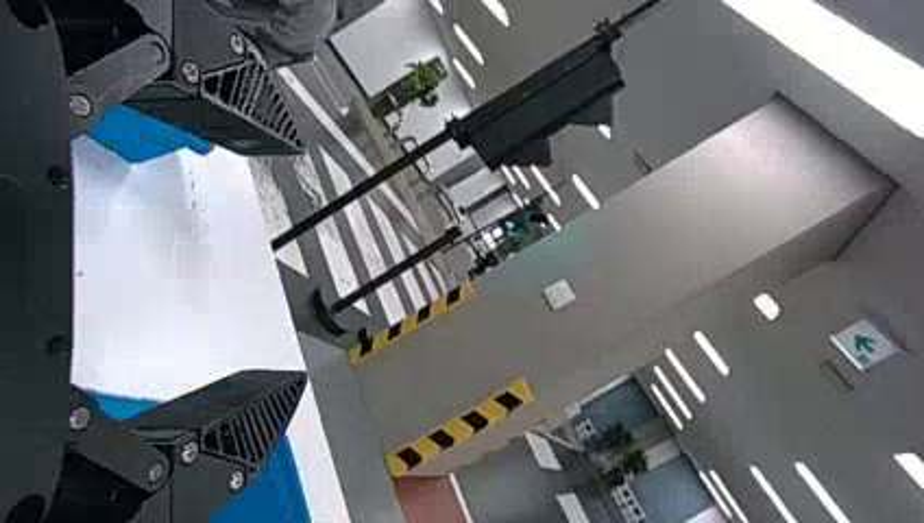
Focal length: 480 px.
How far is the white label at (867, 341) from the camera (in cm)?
276.6
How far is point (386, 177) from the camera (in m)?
2.090
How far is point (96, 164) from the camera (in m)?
0.435
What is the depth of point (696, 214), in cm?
234.0
